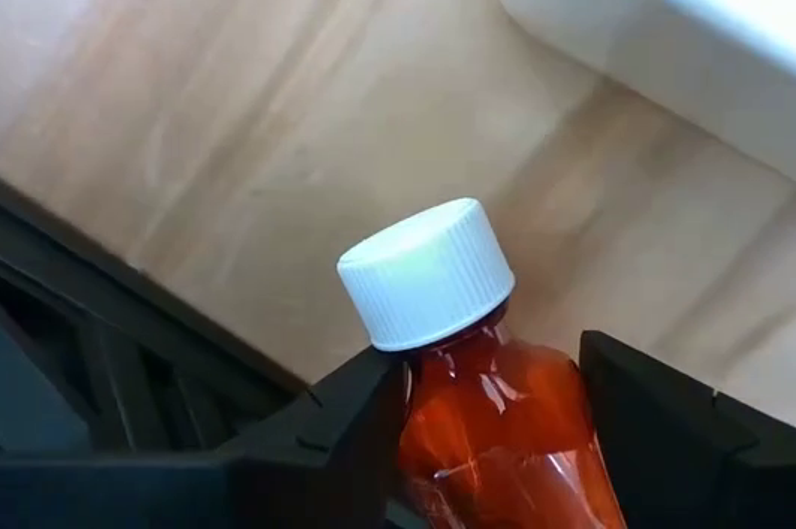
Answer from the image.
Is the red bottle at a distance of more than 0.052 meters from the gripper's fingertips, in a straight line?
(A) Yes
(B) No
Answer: (B)
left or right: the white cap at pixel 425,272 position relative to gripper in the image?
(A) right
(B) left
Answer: (B)
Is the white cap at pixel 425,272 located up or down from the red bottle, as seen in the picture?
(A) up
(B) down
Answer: (A)
